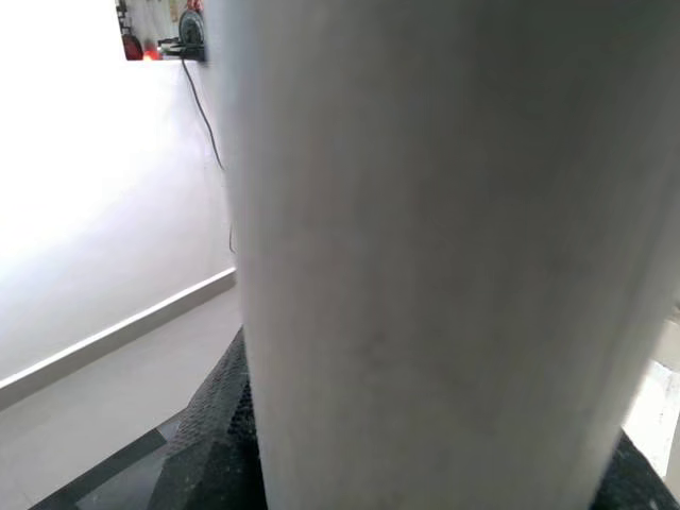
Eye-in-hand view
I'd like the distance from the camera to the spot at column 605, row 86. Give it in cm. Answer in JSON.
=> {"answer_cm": 4.1}
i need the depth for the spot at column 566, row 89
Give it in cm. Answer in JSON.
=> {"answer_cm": 4.0}
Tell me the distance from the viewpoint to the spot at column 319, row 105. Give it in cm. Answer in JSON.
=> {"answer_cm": 4.3}
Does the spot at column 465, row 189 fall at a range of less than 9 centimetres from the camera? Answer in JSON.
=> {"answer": true}
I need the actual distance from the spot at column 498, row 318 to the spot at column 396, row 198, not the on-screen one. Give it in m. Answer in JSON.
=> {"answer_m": 0.018}
